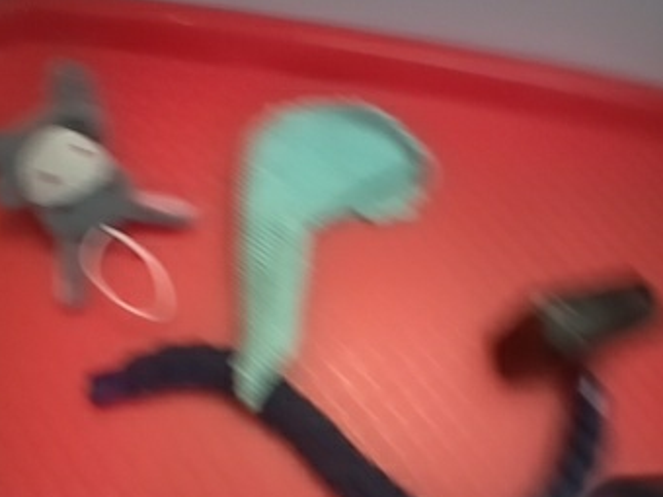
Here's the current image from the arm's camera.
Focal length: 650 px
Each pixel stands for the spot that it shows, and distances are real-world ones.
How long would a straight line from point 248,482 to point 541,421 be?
4.6 inches

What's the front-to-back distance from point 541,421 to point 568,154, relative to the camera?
1.9 inches

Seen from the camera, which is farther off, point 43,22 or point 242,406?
point 43,22

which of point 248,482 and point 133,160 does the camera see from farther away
point 133,160

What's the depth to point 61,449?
9.2 inches

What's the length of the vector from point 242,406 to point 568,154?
7.3 inches

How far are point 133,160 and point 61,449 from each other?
4.9 inches

